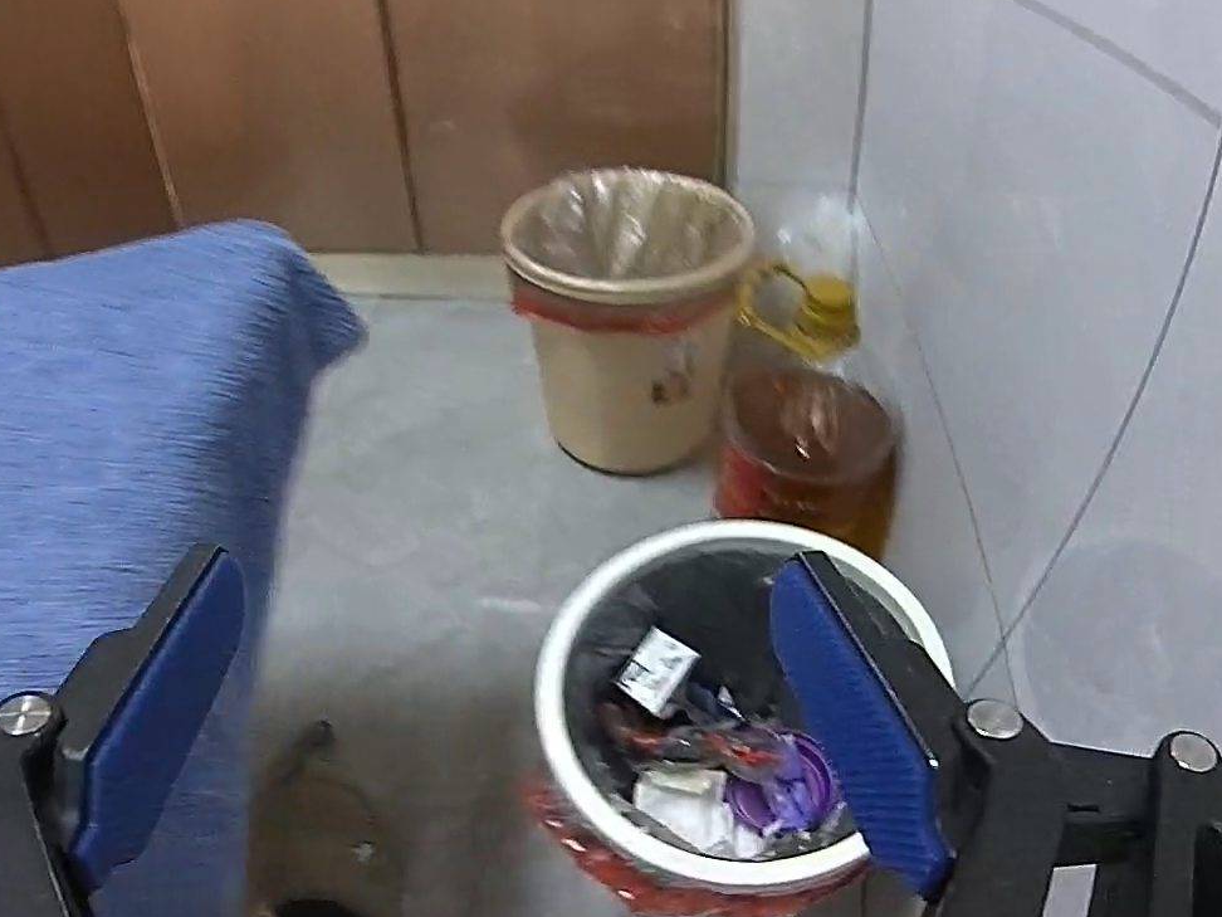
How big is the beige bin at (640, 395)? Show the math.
Physical size ≈ 36.2 cm
Edge pixels: (577, 459), (642, 170)
Apparent size = √((642 − 577)² + (459 − 170)²) = 296 px
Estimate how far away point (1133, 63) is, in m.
0.238
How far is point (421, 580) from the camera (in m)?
0.817
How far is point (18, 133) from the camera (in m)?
0.891
